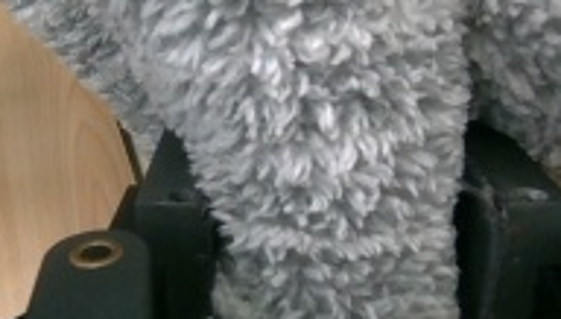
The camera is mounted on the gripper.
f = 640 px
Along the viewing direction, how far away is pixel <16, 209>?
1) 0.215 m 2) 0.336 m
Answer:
2) 0.336 m
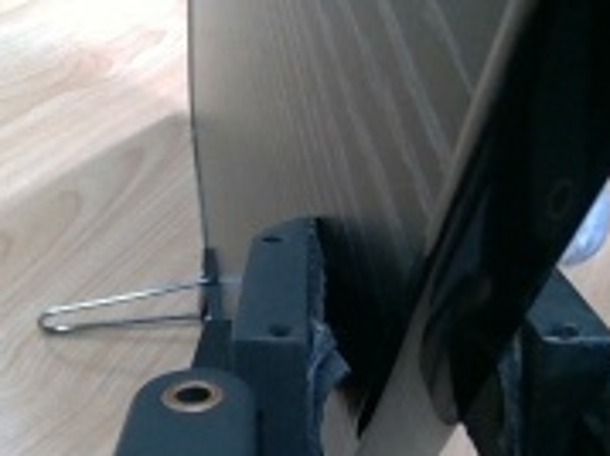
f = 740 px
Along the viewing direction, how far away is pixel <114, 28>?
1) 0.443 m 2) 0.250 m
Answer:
1) 0.443 m
